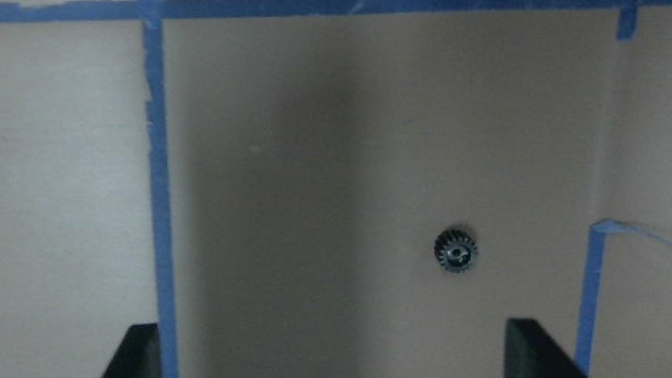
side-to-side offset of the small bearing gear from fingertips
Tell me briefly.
Best guess: 8.0 cm to the right.

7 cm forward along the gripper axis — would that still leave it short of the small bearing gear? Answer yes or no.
yes

